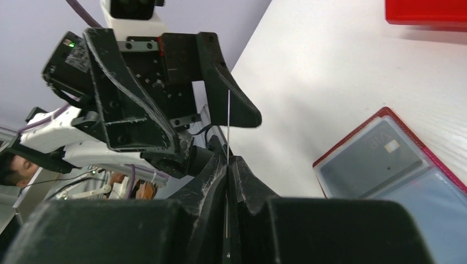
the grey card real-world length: 9.0 cm
